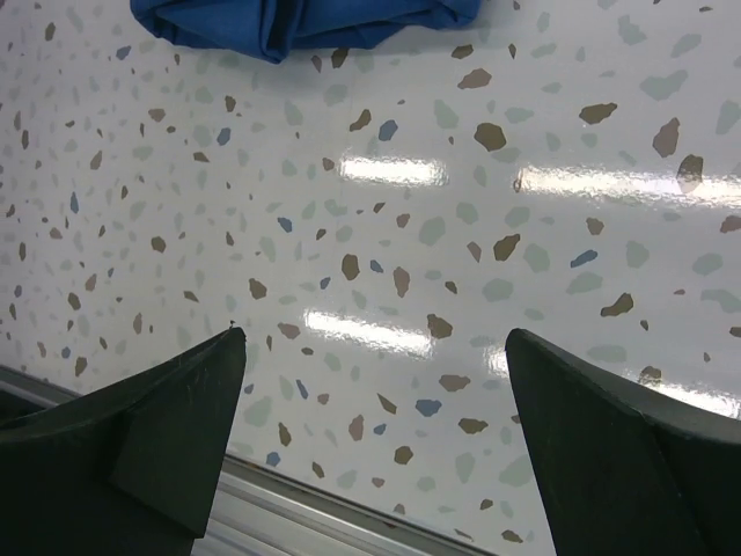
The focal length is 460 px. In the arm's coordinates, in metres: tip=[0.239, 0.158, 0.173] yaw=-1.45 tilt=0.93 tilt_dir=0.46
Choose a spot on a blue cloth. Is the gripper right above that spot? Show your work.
Blue cloth: pixel (263, 29)
Spot straight below the gripper: (481, 308)
Error right in the image ≈ -0.109 m
Error up in the image ≈ 0.164 m
Image right, in the arm's axes = (cos(yaw), sin(yaw)) = (cos(-1.45), sin(-1.45)) = (0.121, -0.993)
Image up, in the arm's axes = (-sin(yaw), cos(yaw)) = (0.993, 0.121)
Move = error right × image right + error up × image up = -0.109 × (0.121, -0.993) + 0.164 × (0.993, 0.121) = (0.150, 0.128) m
New position = tip + move = (0.239, 0.158) + (0.150, 0.128) = (0.389, 0.286) m
Distance to move = √(0.150² + 0.128²) = 0.197 m
Lined up (within 0.02 m)? 0.197 ≥ 0.02, so no
